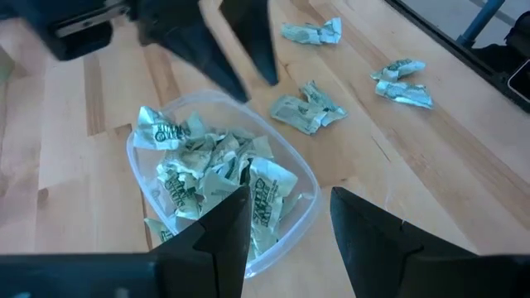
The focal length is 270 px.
Next: overall length of the pale wrapper at 407,93. Answer in centimetres. 5.1
How wide does the pale wrapper at 407,93 measure in centimetres? 2.1
Where along the depth axis is the pale wrapper at 407,93, counting from the camera in centimetres? 26.5
